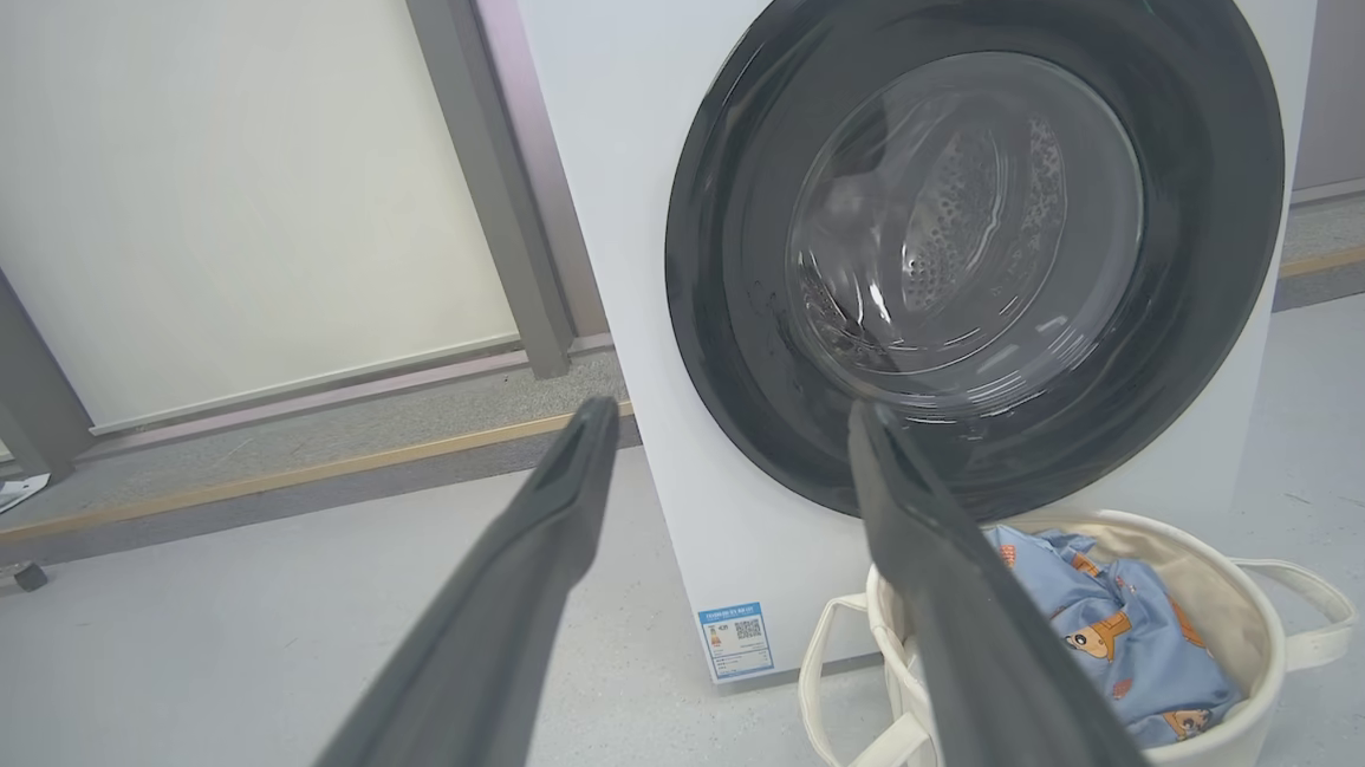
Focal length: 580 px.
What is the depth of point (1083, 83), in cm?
42.3
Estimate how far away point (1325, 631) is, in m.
0.431
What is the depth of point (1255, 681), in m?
0.405
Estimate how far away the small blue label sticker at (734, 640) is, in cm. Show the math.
Physical size ~ 6.4 cm
Edge pixels: (706, 647), (765, 634)
Apparent size = sqrt((765 - 706)**2 + (647 - 634)**2) = 60 px
Distance = focal length * physical size / apparent size = 580 * 6.4 / 60 = 61.9 cm
